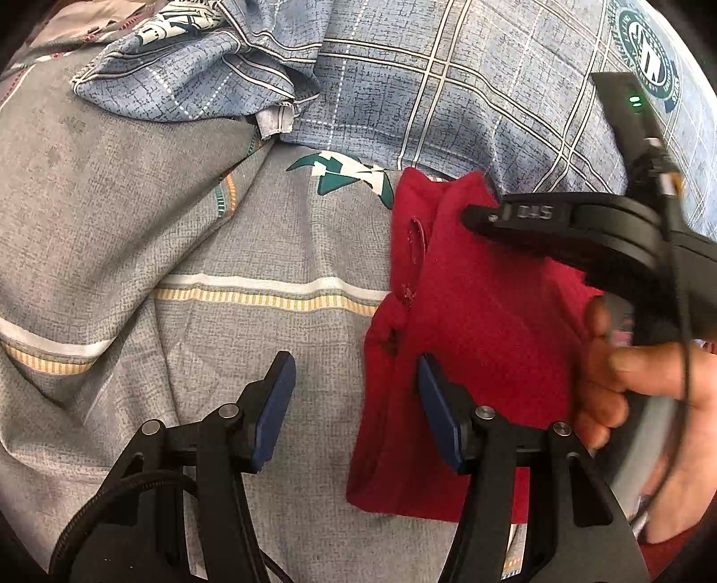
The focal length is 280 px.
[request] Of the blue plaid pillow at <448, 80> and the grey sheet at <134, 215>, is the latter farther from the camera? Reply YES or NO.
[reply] NO.
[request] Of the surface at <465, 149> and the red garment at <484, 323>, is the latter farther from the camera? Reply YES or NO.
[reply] NO.
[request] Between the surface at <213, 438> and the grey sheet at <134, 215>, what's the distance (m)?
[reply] 0.125 meters.
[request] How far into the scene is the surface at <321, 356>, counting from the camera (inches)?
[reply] 5.0 inches.
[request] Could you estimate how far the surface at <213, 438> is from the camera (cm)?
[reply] 6.1 centimeters.
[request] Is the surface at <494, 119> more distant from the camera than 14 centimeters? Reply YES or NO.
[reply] YES.
